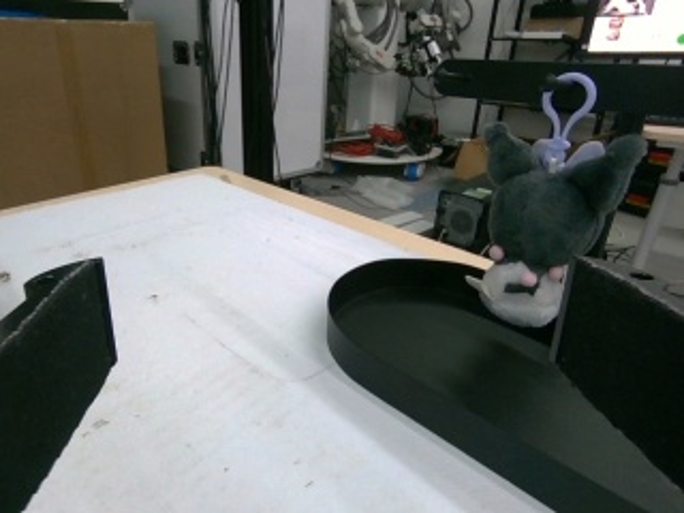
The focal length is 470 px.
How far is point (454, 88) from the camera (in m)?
0.319
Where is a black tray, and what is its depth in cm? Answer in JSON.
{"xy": [460, 368], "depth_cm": 31.9}
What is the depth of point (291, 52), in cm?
236.4
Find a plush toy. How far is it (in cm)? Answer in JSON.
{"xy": [554, 204], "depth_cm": 27.4}
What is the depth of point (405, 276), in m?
0.403
